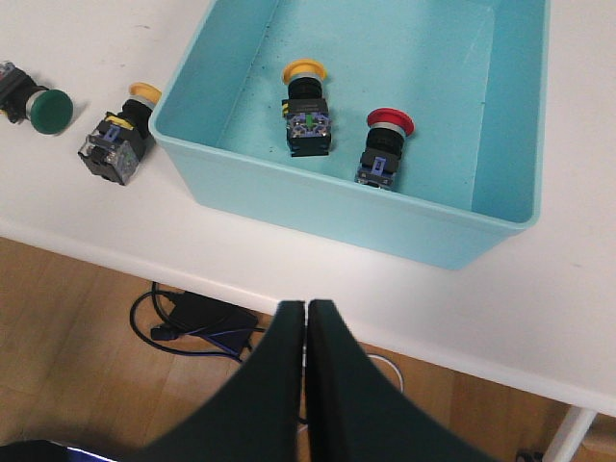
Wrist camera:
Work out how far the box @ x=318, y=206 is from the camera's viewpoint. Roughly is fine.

0.32 m

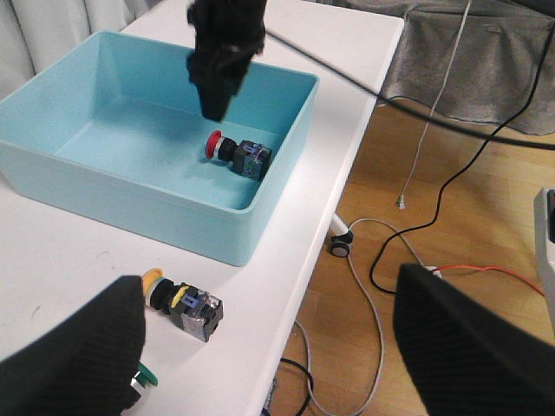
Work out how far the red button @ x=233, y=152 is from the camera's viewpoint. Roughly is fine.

0.52 m

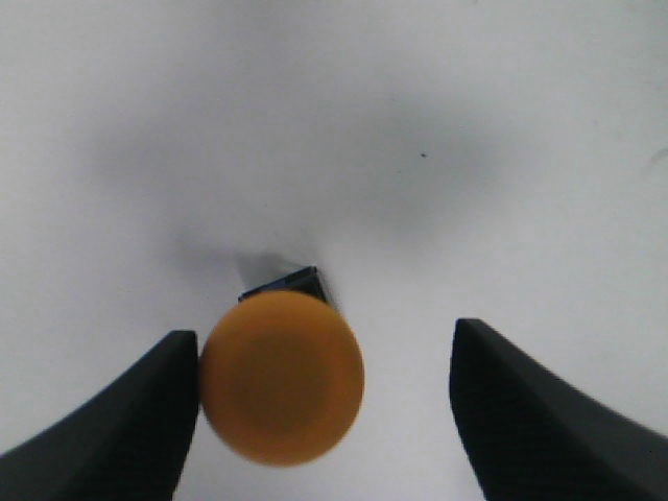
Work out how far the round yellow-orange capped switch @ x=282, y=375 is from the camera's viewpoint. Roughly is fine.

0.12 m

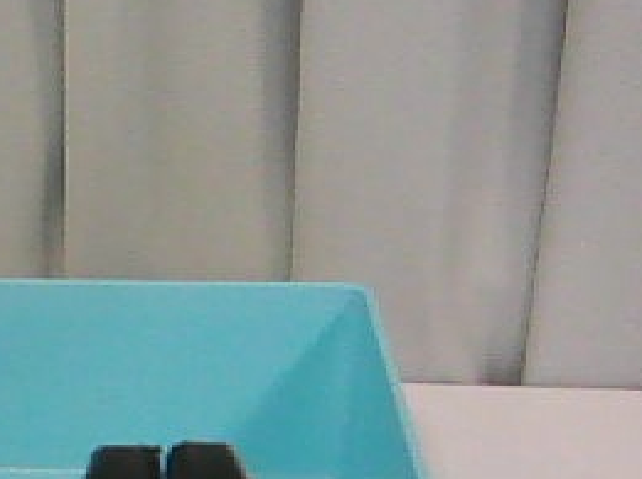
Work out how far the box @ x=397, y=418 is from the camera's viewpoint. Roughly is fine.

0.46 m

